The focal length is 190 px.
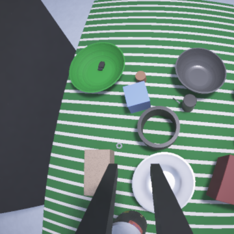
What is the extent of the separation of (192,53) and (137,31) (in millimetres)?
191

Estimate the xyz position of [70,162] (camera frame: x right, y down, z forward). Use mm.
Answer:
(-120, 115, 462)

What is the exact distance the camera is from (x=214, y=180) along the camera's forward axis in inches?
13.37

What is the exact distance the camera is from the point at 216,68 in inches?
16.49

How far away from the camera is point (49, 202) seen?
0.445 metres

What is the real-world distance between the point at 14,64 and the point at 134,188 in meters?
0.569

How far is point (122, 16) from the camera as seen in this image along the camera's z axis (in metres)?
0.560

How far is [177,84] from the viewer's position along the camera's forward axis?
453 millimetres

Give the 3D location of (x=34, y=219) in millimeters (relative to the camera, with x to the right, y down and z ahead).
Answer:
(-574, 698, 1065)

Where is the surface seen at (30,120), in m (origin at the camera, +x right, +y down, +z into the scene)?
(-0.355, 0.014, 0.710)

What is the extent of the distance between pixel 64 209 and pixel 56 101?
22.78 inches

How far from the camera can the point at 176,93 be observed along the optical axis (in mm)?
447

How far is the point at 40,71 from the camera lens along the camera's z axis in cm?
74.1

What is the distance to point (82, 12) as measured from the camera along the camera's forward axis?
1478 mm

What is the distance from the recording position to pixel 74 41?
1.386 meters
